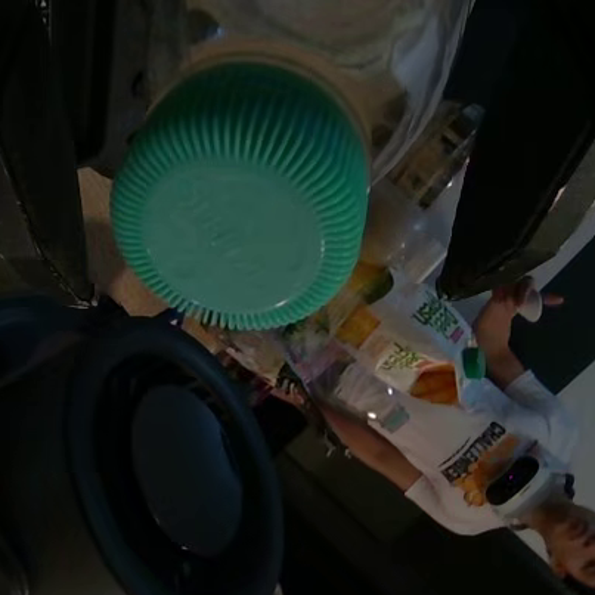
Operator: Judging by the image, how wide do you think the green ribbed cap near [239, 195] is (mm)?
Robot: ~38 mm.
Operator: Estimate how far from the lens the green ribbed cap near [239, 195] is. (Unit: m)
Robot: ~0.084 m.
